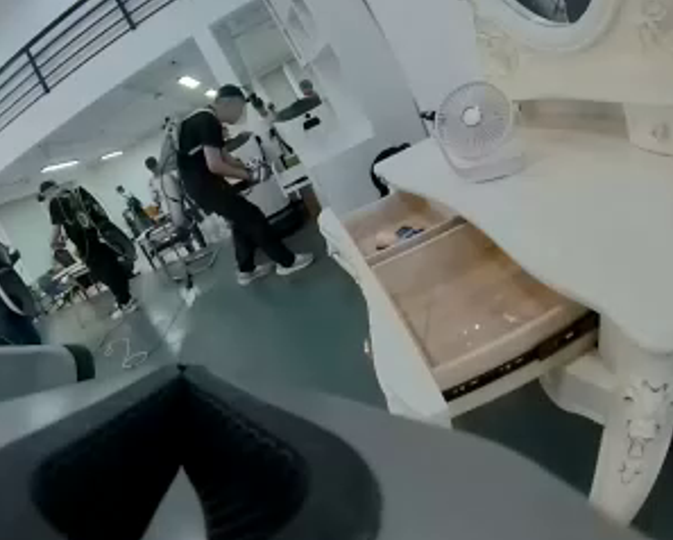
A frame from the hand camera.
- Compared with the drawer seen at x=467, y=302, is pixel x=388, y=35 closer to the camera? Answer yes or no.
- no
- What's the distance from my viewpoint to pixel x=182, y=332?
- 2.41 meters
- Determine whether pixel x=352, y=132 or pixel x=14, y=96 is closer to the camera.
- pixel x=352, y=132
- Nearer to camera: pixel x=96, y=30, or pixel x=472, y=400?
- pixel x=472, y=400
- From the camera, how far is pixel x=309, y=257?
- 2.75 meters
